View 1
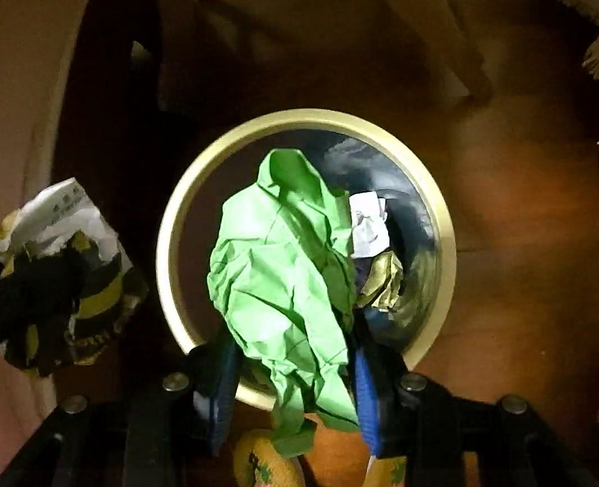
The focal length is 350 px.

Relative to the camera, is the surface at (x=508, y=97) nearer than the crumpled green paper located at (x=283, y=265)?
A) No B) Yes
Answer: A)
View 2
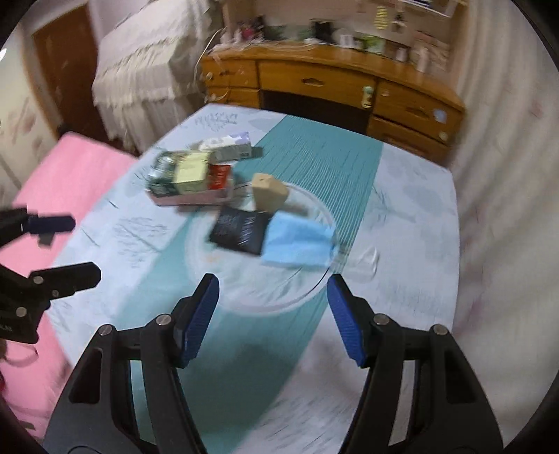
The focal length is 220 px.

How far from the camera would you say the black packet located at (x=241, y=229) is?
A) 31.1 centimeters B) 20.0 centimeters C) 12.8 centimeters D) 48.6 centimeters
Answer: A)
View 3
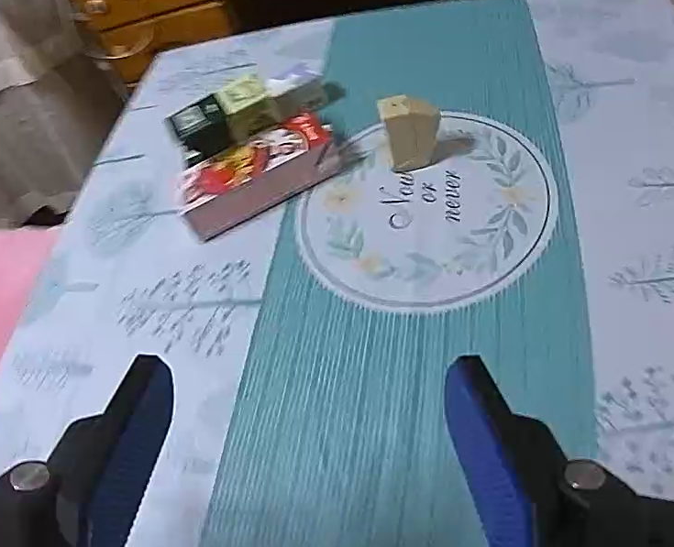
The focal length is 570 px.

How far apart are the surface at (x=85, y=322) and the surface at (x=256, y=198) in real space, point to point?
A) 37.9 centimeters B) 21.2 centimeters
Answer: B)
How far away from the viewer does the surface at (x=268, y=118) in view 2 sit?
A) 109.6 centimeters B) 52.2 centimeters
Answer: B)
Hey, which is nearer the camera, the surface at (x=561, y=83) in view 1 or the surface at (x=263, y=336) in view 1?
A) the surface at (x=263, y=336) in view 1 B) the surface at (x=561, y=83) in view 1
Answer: A)
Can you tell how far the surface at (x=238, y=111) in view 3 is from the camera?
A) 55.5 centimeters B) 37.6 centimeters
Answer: A)
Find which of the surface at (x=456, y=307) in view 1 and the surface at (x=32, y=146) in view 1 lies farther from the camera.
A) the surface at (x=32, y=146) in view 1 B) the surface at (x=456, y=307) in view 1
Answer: B)
